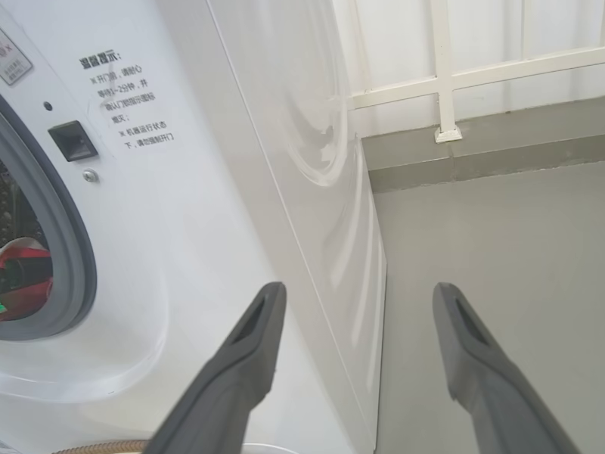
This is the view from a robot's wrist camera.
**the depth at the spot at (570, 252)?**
About 60.6 centimetres

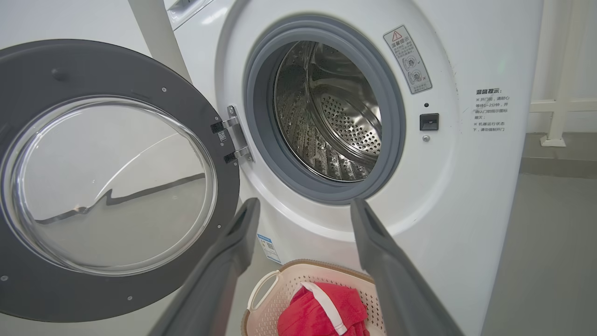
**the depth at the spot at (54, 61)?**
About 32.3 centimetres

